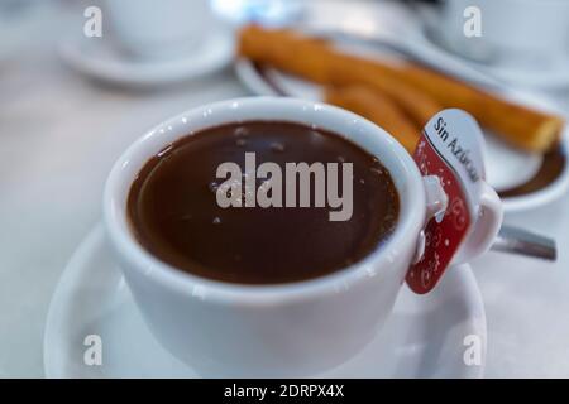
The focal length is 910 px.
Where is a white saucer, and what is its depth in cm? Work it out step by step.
Pixel: (143, 357)
Edges: (48, 320), (484, 338)
Apparent size = √((484 - 48)² + (338 - 320)²) = 436 px
Actual size ≈ 14.1 cm
Distance from the camera = focal length × actual size / apparent size = 910 × 14.1 / 436 = 29.4 cm
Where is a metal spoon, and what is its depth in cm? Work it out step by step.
Pixel: (525, 244)
Edges: (496, 237), (556, 251)
Apparent size = √((556 - 496)² + (251 - 237)²) = 62 px
Actual size ≈ 2.3 cm
Distance from the camera = focal length × actual size / apparent size = 910 × 2.3 / 62 = 33.8 cm
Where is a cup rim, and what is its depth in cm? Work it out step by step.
Pixel: (257, 292)
Edges: (105, 219), (424, 201)
Apparent size = √((424 - 105)² + (219 - 201)²) = 320 px
Actual size ≈ 9.0 cm
Distance from the camera = focal length × actual size / apparent size = 910 × 9.0 / 320 = 25.6 cm
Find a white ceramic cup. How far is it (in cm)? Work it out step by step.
Pixel: (275, 309)
Edges: (130, 287), (498, 219)
Apparent size = √((498 - 130)² + (287 - 219)²) = 374 px
Actual size ≈ 10.7 cm
Distance from the camera = focal length × actual size / apparent size = 910 × 10.7 / 374 = 26.0 cm
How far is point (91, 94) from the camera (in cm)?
45.1
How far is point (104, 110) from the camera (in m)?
0.436
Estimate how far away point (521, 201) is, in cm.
35.5
